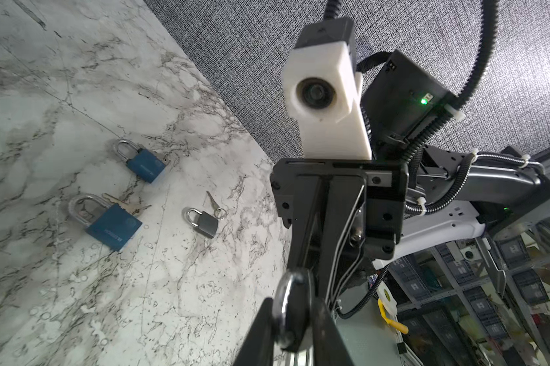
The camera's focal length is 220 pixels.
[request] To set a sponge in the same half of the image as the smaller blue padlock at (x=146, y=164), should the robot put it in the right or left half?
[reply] left
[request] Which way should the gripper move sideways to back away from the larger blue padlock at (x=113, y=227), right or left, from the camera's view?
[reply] right
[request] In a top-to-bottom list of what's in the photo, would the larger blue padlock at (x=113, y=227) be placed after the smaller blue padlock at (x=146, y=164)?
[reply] yes
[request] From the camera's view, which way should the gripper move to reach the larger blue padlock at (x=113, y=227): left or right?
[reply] left
